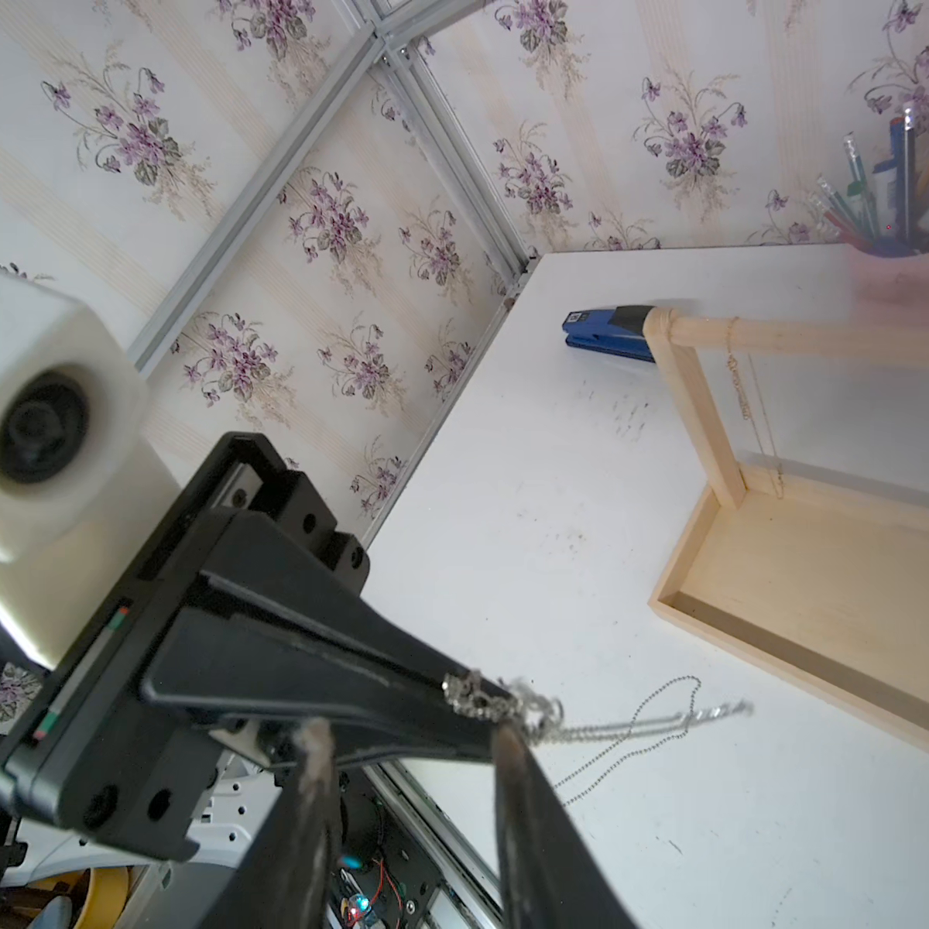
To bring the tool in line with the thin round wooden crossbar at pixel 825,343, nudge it right.
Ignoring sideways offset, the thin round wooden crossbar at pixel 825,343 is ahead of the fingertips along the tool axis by 219 mm.
